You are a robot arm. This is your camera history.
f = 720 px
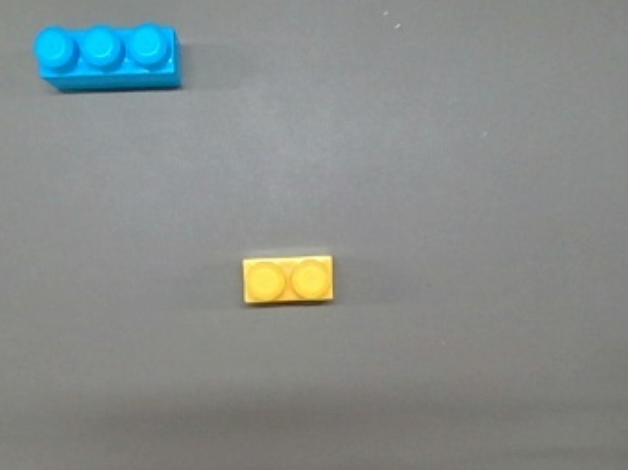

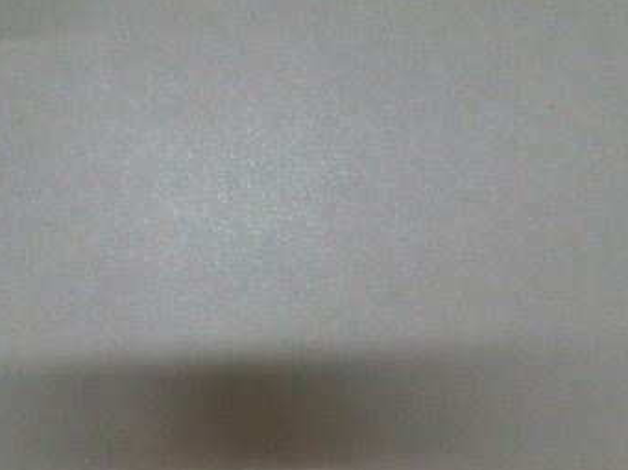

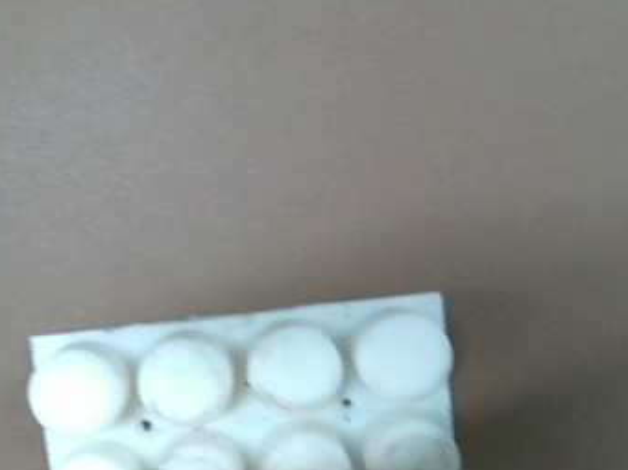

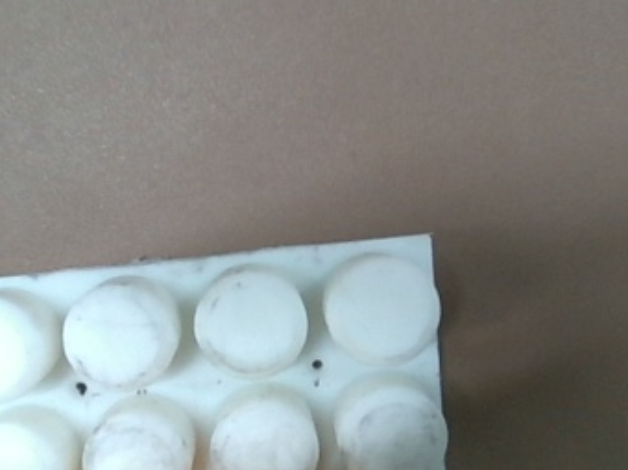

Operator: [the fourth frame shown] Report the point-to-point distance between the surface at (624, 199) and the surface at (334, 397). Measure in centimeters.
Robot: roughly 9.2 centimetres
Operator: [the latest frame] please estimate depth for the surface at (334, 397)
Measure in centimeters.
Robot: 18.3 centimetres.
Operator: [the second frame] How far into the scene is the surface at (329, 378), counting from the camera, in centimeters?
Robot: It's about 18.8 centimetres away.
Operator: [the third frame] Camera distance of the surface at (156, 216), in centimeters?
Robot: The camera is 22.0 centimetres from the surface at (156, 216).
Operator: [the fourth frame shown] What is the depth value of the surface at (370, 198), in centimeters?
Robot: The depth is 19.2 centimetres.
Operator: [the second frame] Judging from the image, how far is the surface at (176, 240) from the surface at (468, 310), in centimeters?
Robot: Around 7.9 centimetres, point to point.
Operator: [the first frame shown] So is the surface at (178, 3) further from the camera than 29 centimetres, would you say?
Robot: Yes
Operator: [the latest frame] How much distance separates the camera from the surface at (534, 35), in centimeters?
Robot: 19.2 centimetres.
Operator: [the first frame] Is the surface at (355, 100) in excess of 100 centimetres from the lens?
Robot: No
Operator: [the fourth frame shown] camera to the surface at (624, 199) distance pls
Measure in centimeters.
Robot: Somewhere near 19.7 centimetres.
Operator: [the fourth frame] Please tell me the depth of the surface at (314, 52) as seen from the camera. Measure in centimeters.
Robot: Roughly 18.8 centimetres.
